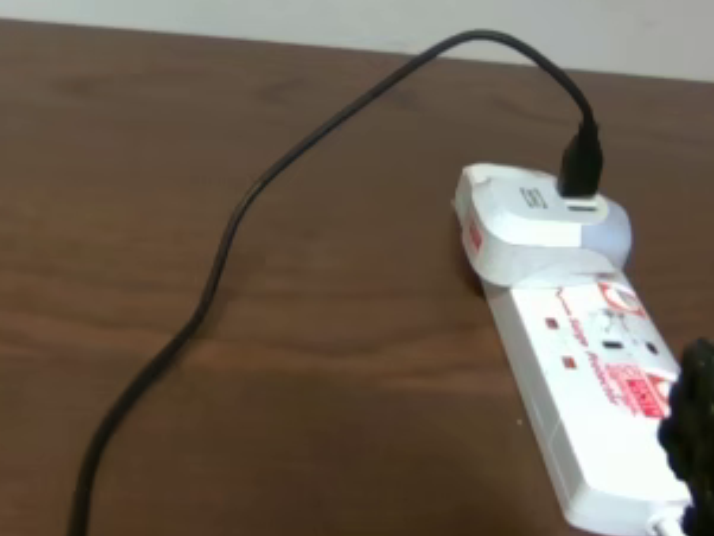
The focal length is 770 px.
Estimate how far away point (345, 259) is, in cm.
39.3
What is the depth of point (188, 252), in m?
0.39
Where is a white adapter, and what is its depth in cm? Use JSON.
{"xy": [546, 243], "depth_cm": 33.3}
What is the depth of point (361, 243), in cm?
40.6
